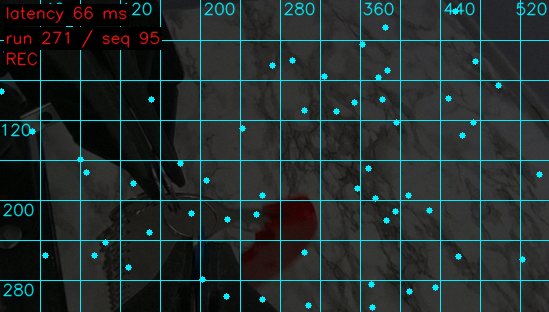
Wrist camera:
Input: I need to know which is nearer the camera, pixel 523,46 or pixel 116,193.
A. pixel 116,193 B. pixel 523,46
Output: A.
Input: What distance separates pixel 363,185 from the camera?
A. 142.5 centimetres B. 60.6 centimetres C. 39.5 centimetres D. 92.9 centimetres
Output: B.
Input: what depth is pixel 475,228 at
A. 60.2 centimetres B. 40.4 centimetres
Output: A.
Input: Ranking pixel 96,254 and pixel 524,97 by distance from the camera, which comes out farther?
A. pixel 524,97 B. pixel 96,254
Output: A.
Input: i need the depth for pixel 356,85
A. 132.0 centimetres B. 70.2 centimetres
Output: B.
